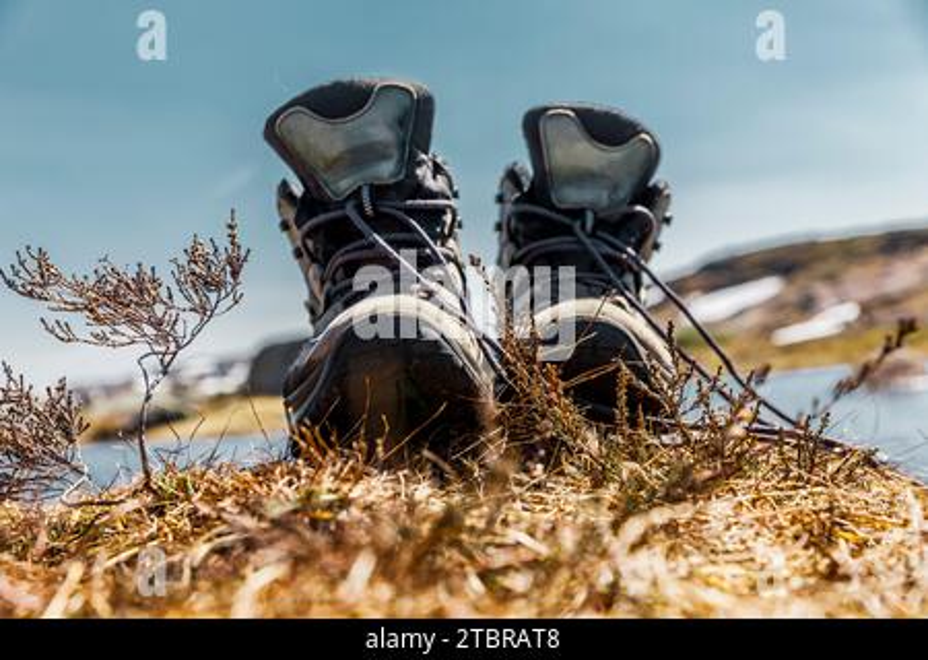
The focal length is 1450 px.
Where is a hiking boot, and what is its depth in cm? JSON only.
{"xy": [378, 275], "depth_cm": 81.4}
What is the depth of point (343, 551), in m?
0.542
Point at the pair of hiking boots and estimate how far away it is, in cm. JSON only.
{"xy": [419, 269], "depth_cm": 83.6}
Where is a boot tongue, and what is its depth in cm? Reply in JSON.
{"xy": [353, 135], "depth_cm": 82.6}
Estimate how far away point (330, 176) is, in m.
0.842
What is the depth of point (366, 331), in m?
0.727
